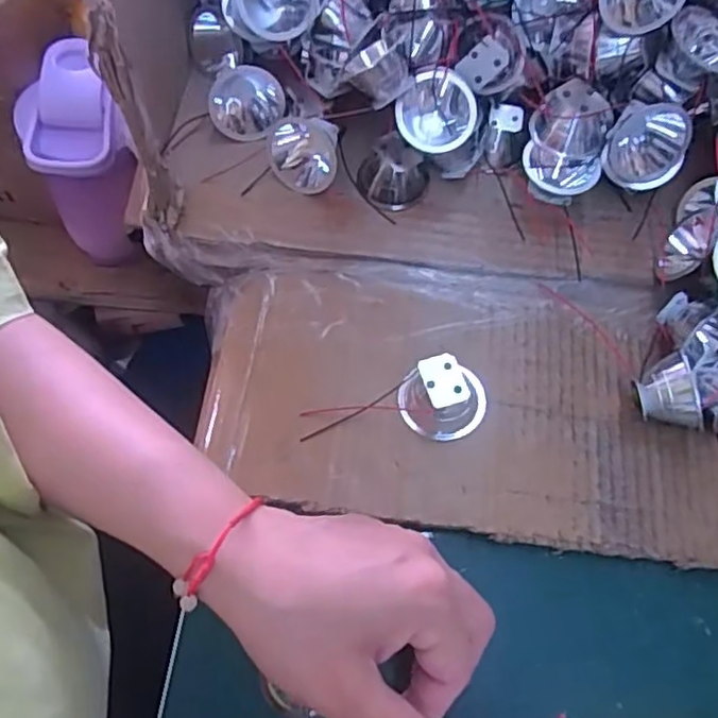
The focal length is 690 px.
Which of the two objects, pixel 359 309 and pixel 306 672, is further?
pixel 359 309

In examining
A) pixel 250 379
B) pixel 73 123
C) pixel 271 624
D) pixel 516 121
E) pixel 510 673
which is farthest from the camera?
pixel 73 123

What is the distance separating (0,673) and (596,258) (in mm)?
342

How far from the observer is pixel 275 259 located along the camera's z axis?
0.394 m

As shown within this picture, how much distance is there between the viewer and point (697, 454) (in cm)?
34.9

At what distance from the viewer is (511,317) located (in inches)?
15.10

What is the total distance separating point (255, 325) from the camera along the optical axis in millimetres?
383

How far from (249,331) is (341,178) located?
0.106 meters

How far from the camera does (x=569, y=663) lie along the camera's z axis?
0.314 metres

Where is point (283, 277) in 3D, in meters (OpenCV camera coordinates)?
(-0.043, -0.046, 0.393)

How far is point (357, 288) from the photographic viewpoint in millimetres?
392

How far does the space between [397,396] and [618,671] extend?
16.2cm

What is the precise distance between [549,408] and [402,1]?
23.5cm

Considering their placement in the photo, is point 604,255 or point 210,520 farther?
point 604,255

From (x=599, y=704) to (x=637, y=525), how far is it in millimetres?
83

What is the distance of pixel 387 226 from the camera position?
1.310 feet

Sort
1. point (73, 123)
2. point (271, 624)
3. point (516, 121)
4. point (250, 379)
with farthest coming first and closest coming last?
point (73, 123) → point (516, 121) → point (250, 379) → point (271, 624)

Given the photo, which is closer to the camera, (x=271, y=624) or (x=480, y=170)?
(x=271, y=624)

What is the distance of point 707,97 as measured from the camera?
1.285 ft

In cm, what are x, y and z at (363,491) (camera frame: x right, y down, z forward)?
(0.2, 6.5, 33.9)

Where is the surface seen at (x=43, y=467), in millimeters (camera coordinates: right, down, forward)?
(-121, 42, 264)

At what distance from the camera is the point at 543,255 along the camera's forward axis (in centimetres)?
39.3

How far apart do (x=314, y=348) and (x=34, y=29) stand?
1.126 feet
